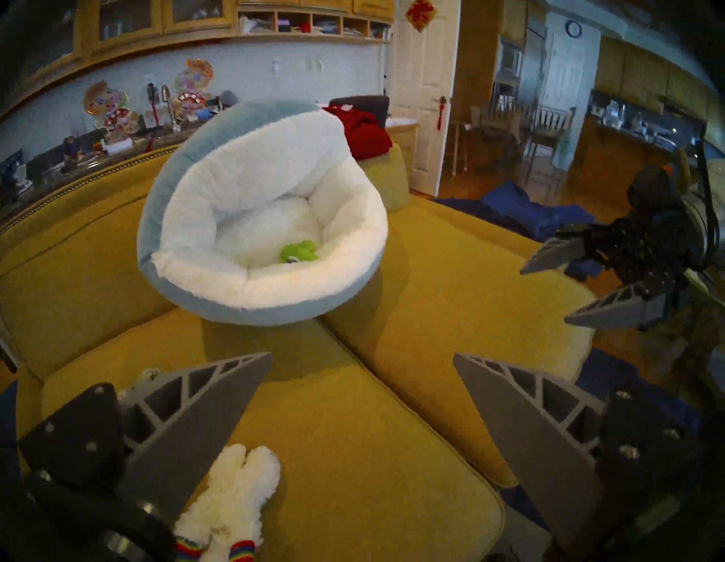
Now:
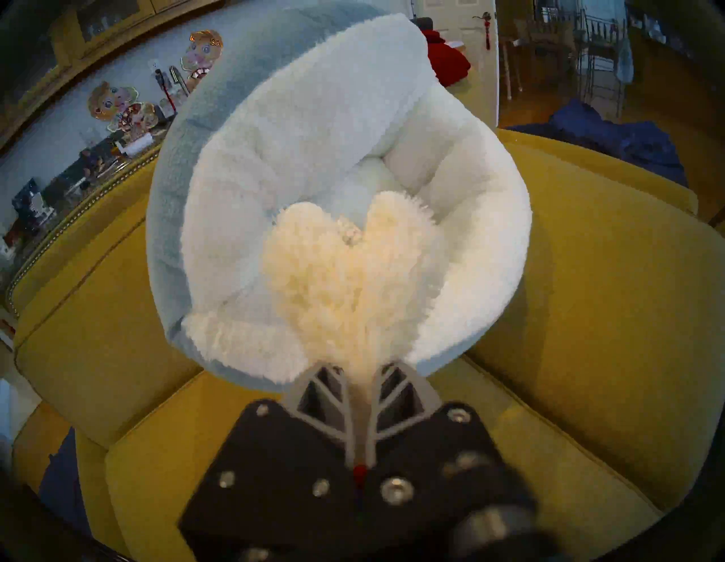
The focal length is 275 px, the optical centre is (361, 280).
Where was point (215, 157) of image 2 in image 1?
[193, 174]
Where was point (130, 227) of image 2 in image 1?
[108, 210]
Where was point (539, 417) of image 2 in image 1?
[372, 376]
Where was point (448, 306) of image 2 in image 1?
[307, 281]
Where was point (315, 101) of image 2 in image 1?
[250, 158]
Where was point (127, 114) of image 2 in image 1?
[114, 115]
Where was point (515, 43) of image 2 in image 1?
[466, 127]
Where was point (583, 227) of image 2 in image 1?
[437, 265]
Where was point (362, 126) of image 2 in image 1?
[280, 175]
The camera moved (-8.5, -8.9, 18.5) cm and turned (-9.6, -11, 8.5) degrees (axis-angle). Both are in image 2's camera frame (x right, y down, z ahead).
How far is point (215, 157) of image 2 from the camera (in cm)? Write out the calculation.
Match in image 1: (193, 174)
Lens distortion: too large to triangulate
Depth ≈ 16.1 cm
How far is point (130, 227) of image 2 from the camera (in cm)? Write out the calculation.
Match in image 1: (108, 210)
Lens distortion: too large to triangulate
Depth ≈ 40.2 cm
